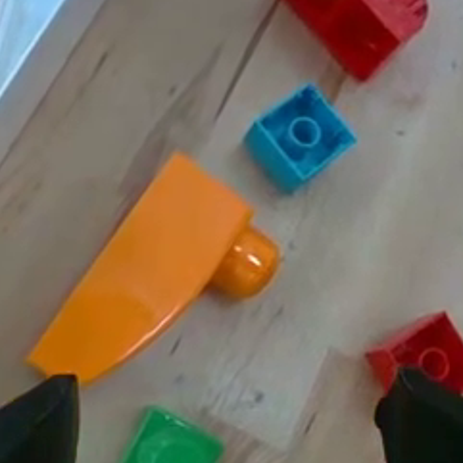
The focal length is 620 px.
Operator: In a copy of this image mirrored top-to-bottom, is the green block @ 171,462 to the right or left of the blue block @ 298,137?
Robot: left
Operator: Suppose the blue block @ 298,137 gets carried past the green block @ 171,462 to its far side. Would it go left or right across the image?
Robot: left
